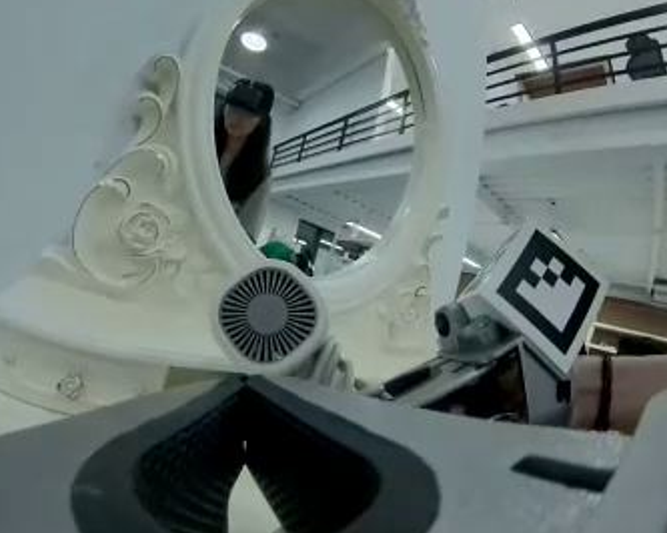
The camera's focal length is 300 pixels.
Query: Measure how much further back pixel 181,271 is relative to pixel 133,233. Give it in inches. Return JSON.
Result: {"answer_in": 2.4}
Query: Measure how much further back pixel 447,323 is relative to pixel 471,295. Give it in inches. Return JSON.
Result: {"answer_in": 1.4}
Query: Measure how much further back pixel 411,357 is relative to pixel 127,149. Give it in inches. Return JSON.
Result: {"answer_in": 14.6}
Query: how far between pixel 133,233 and pixel 127,149
Give it in inches. Return JSON.
Result: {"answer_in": 4.2}
